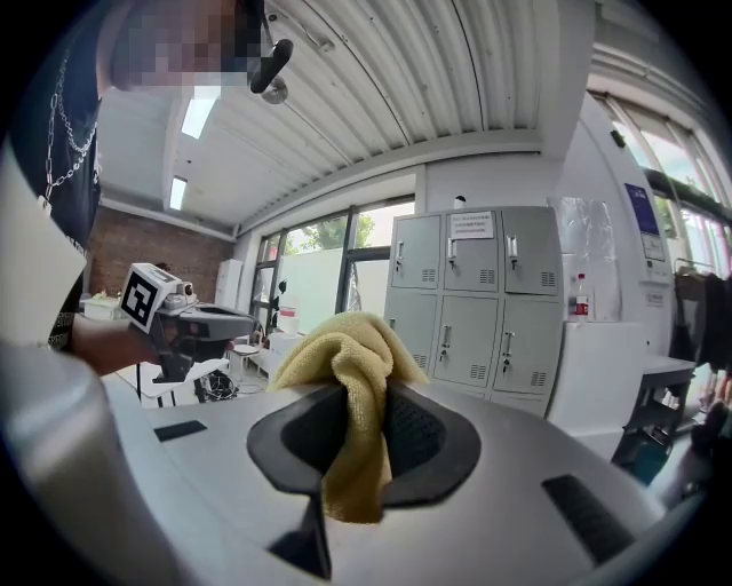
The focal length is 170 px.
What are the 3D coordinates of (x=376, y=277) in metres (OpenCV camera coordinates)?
(0.104, -0.160, 2.042)

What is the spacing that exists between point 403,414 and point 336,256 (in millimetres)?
2374

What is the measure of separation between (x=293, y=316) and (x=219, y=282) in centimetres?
325.0

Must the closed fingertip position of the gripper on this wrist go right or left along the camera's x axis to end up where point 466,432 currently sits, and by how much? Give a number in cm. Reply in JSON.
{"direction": "right", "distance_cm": 4.2}

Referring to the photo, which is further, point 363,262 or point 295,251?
point 295,251

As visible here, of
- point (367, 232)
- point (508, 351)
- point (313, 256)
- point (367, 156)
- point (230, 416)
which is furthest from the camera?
point (313, 256)

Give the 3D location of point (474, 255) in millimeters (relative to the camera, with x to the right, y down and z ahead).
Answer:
(530, -176, 778)

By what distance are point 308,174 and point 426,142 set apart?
61.77 inches

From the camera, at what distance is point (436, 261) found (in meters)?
0.879

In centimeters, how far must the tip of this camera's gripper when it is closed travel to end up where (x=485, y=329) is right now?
82.8

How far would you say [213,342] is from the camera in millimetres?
197

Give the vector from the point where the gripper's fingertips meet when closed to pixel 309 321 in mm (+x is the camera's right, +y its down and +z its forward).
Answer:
(-870, 396, 2379)

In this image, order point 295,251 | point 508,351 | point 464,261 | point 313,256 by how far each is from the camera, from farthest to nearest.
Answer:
point 295,251 > point 313,256 > point 464,261 > point 508,351

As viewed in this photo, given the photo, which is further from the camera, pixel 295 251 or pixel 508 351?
pixel 295 251

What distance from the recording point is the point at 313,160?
179.4cm

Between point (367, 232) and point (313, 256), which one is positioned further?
point (313, 256)

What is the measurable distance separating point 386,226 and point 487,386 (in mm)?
1875

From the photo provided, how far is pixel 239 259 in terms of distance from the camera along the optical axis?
3591 millimetres

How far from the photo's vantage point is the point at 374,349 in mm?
99

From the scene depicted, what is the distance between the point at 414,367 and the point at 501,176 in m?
1.784

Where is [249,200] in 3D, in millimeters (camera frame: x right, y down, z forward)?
(-2229, -1702, 2671)

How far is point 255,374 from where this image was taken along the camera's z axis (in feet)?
7.656

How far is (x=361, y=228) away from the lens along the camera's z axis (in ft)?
7.230

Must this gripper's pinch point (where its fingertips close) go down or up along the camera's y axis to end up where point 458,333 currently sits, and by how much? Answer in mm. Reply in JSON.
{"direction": "down", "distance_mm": 154}

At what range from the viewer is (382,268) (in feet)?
6.599

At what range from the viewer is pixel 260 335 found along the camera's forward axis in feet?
8.138

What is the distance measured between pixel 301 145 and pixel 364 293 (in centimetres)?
190.4
